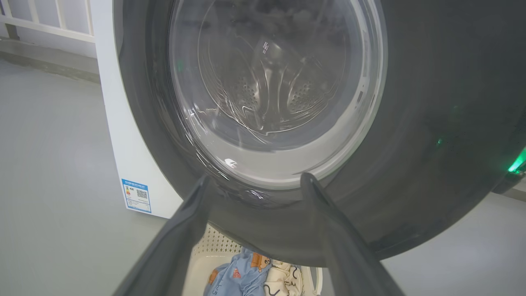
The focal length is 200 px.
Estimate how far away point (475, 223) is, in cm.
96.1
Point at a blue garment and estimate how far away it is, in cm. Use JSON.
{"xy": [240, 278], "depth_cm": 42.7}
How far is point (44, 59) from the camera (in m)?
1.097
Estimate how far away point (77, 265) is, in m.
0.429
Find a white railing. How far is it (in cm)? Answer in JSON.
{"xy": [61, 31], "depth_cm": 109.0}
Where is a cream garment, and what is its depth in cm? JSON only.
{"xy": [284, 284], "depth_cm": 42.4}
